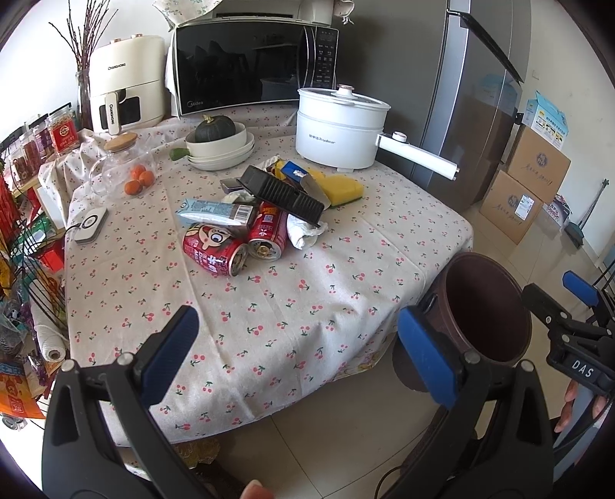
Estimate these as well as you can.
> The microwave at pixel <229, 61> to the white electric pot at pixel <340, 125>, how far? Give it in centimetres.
~32.7cm
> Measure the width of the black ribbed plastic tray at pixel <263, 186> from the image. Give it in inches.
Somewhere near 1.3in.
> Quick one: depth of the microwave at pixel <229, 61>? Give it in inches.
Roughly 17.4in from the viewpoint.
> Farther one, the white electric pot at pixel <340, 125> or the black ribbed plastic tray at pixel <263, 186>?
the white electric pot
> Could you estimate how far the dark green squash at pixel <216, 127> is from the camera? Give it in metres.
Its depth is about 0.474m.
